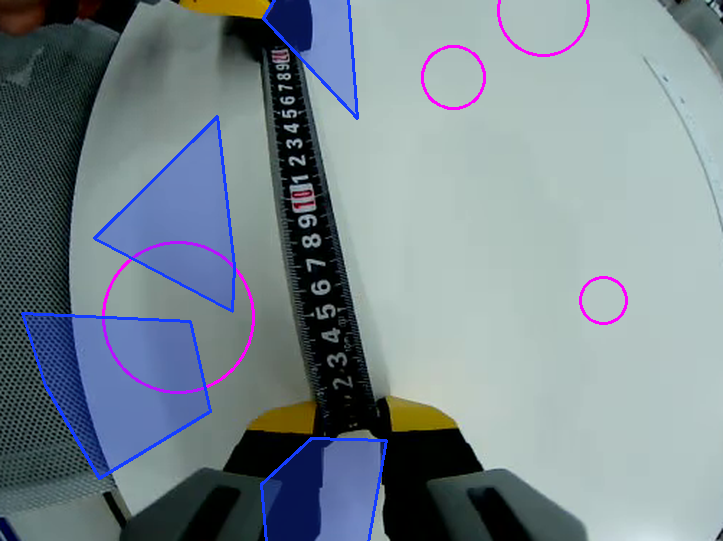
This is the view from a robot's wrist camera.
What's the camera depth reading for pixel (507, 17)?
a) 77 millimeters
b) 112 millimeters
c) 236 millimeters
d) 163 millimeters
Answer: d) 163 millimeters
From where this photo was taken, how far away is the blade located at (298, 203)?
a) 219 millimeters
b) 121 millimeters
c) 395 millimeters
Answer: b) 121 millimeters
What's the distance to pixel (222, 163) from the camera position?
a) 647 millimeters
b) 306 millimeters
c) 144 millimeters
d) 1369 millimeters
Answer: c) 144 millimeters
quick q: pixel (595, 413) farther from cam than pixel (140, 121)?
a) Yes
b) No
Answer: b) No
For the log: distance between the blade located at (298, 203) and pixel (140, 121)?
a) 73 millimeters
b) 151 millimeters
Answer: b) 151 millimeters
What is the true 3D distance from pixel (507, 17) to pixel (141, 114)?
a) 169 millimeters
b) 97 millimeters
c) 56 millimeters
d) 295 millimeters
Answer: d) 295 millimeters
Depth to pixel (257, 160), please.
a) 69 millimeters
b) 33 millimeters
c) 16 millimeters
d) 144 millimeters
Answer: d) 144 millimeters
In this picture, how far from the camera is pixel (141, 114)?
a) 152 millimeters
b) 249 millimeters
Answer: a) 152 millimeters
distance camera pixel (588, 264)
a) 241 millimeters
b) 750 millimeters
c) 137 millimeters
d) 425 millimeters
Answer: c) 137 millimeters
